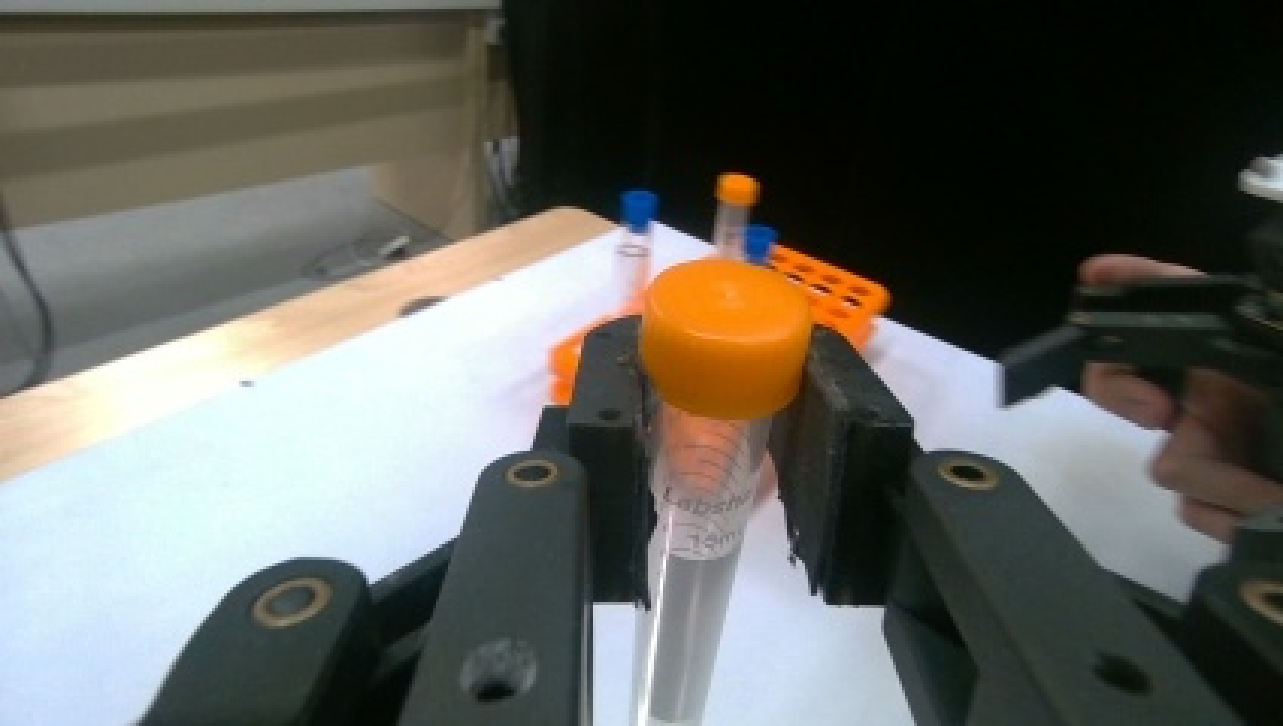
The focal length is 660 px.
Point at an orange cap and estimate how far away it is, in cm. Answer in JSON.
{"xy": [724, 313], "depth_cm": 8.8}
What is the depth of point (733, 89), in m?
1.218
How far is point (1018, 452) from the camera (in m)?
0.418
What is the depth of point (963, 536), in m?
0.062
